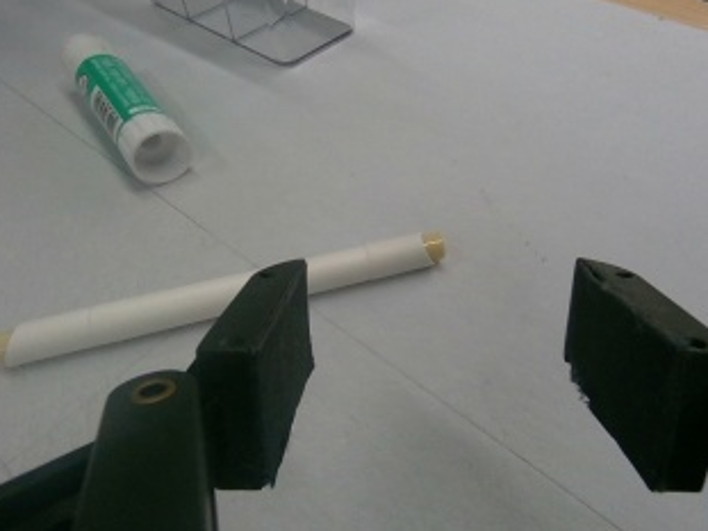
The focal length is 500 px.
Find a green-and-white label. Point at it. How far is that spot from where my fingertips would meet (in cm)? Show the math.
Where the fingertips would meet: at (434, 297), depth ≈ 11.2 cm
Green-and-white label: at (112, 90), depth ≈ 20.8 cm
Ahead = object depth − fingertip depth = 20.8 − 11.2 = 9.6 cm
Right of the fingertips ≈ -12.8 cm
Down from the fingertips ≈ -8.2 cm
Straight-line distance = √(ahead² + right² + down²) = √(9.6² + (-12.8)² + (-8.2)²) = 18.0 cm
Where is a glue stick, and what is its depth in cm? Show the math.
Location: (146, 135)
Edge pixels: (100, 123), (146, 93)
Size in the image = √((146 − 100)² + (123 − 93)²) = 55 px
Real size ≈ 2.3 cm
Depth = focal length × real size / size in the image = 500 × 2.3 / 55 = 20.9 cm
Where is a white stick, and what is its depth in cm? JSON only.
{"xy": [133, 317], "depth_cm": 15.6}
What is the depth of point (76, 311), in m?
0.15
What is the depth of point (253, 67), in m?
0.27
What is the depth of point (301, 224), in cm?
19.7
